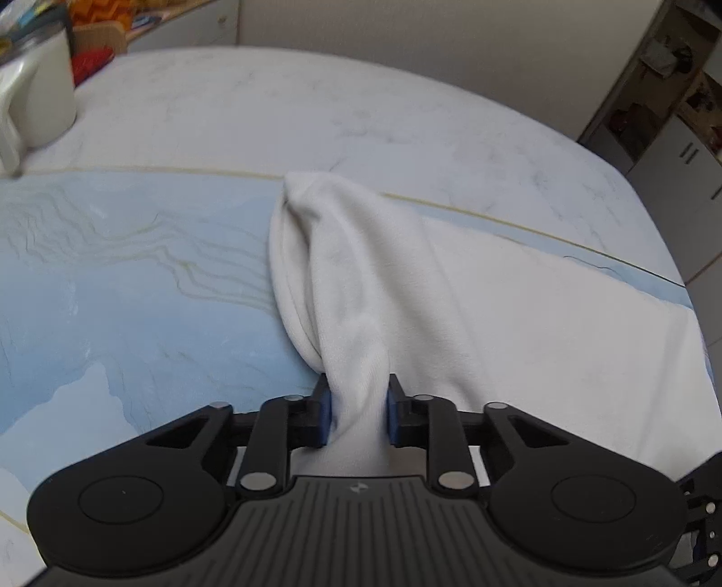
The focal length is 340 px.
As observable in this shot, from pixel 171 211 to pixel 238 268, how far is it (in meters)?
0.08

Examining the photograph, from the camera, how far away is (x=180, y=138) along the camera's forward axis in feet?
0.84

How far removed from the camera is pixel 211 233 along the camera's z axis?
213 millimetres

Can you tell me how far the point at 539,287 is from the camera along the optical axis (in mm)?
220

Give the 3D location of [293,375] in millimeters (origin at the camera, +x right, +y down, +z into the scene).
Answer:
(-37, 34, 181)

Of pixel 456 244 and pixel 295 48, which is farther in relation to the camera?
pixel 295 48

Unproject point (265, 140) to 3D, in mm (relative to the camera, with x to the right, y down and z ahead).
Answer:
(-87, -155, 274)

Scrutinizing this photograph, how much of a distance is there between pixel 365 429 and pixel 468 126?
1.302 feet

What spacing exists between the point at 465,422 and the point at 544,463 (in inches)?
1.35

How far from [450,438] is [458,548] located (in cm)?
3.7

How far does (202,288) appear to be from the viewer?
19.2 centimetres

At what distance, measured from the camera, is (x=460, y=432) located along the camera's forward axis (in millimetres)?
82

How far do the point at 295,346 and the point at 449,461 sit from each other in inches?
4.87

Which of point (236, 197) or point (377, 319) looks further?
point (236, 197)

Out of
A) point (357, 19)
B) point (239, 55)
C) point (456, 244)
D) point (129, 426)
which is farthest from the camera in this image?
point (357, 19)

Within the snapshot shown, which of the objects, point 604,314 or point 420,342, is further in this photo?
point 604,314

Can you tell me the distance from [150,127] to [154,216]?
138 mm

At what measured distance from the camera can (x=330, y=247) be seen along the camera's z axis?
17.1 centimetres

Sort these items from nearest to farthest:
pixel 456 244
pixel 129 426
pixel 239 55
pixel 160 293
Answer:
pixel 129 426
pixel 160 293
pixel 456 244
pixel 239 55

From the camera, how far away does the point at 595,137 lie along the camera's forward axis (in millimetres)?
1857

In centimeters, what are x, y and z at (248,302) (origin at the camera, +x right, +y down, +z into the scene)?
(-6.6, -0.6, 19.5)

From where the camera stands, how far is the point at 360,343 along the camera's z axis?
152 mm

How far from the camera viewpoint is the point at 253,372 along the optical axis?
6.93 inches
